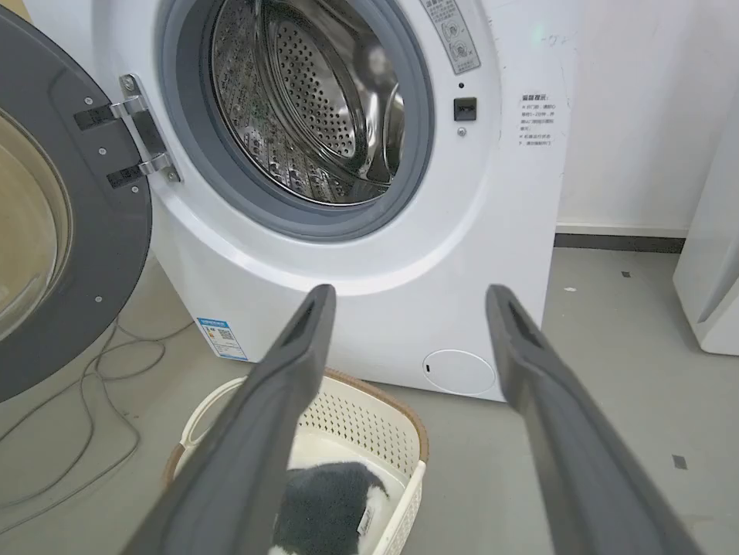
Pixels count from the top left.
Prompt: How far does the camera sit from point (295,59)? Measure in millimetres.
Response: around 757 millimetres

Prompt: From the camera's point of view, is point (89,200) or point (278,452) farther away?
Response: point (89,200)

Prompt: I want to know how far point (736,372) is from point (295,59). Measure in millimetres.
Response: around 986 millimetres

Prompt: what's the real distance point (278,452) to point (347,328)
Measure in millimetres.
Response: around 535 millimetres

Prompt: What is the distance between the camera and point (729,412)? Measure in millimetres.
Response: around 535 millimetres

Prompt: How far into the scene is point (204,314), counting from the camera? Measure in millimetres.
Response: around 717 millimetres

